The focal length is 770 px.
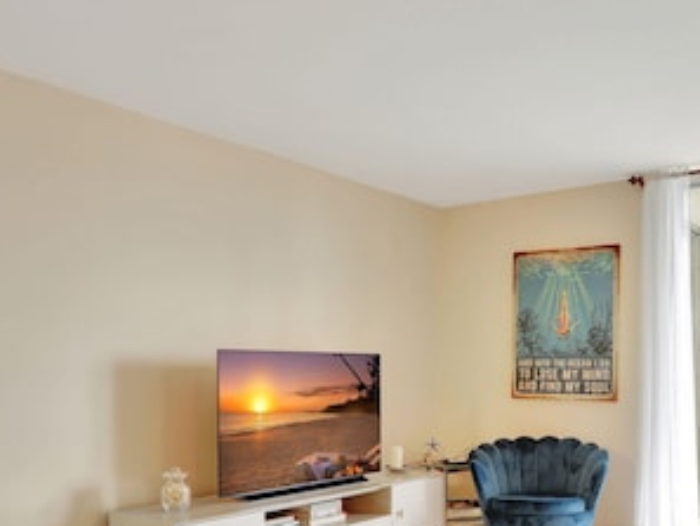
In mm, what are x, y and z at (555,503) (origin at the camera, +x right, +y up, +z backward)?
(1157, -1355, -4123)

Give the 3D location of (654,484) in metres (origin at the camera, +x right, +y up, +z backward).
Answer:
(1.86, -1.35, -4.42)

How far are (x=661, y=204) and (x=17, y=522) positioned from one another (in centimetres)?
384

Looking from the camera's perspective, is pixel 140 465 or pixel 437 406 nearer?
pixel 140 465

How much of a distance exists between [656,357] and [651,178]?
3.67 feet

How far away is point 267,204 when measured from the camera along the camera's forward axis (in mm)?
4505

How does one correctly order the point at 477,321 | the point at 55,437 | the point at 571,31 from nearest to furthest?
1. the point at 571,31
2. the point at 55,437
3. the point at 477,321

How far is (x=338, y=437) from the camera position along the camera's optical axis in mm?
4271

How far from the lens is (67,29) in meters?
3.03

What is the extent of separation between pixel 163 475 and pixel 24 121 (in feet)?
5.47

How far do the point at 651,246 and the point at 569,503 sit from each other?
167 centimetres

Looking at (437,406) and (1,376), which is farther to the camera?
(437,406)

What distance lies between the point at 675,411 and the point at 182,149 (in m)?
3.18

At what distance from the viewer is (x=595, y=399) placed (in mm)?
4874

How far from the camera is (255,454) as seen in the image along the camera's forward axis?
3.80m

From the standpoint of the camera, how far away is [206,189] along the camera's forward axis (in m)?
4.18

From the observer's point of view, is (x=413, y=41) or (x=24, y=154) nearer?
(x=413, y=41)

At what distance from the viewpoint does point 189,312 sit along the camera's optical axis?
4032 millimetres

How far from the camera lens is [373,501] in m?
4.41

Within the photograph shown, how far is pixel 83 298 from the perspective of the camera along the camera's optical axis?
3.62 m

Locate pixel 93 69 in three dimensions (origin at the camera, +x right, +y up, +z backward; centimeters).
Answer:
(-103, 77, -340)

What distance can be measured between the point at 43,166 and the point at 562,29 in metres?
2.25

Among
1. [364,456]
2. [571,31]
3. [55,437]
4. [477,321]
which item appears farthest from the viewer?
[477,321]
